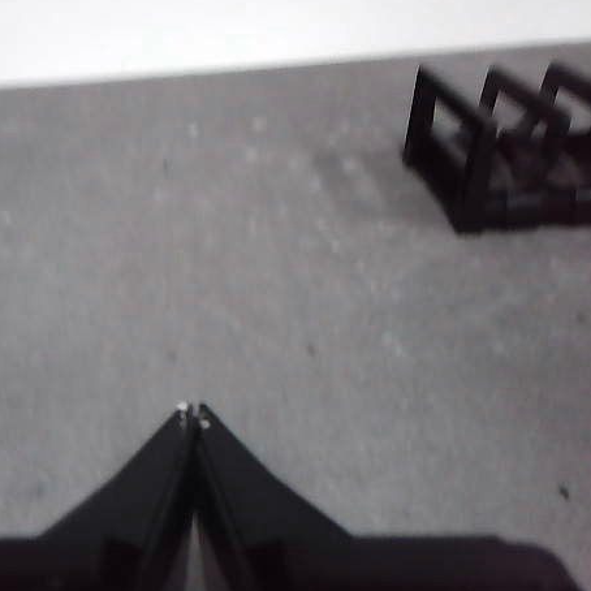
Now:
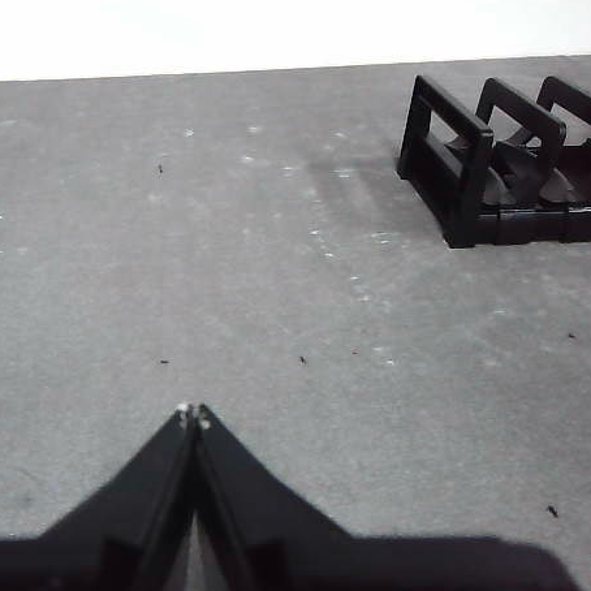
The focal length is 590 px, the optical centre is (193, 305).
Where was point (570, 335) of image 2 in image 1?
[580, 318]
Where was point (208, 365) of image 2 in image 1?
[217, 356]
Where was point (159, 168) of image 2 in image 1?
[164, 166]
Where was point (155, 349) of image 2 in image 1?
[163, 342]
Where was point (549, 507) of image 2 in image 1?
[561, 489]
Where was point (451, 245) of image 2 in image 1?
[457, 232]
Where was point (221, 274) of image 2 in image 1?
[228, 267]
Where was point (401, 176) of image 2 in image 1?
[406, 166]
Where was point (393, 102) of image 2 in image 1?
[397, 93]
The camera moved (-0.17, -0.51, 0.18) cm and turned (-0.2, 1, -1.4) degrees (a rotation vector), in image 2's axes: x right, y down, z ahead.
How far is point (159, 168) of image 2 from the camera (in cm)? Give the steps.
Match in image 1: (164, 166)
Lens distortion: small
Without the rotation = (164, 166) rotated by (0.2, -1, 1.4) degrees = (157, 163)
Disparity in y = 163 − 168 = -5 px, too small to triangulate
Depth by eye ≈ 49.8 cm
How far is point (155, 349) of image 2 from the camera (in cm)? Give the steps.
Match in image 1: (163, 342)
Lens distortion: small
Without the rotation = (163, 342) rotated by (0.2, -1, 1.4) degrees = (152, 339)
Disparity in y = 339 − 349 = -10 px
Pixels from centre = 339 − 305 = 34 px
Depth = (focal length × move down − pixels from centre × move ahead) ÷ disparity = (590 × (-0.51) − 34 × 0.18) ÷ (-10) = (-300.9 − 6.12) ÷ (-10) = -307.02 ÷ (-10) = 30.7 cm
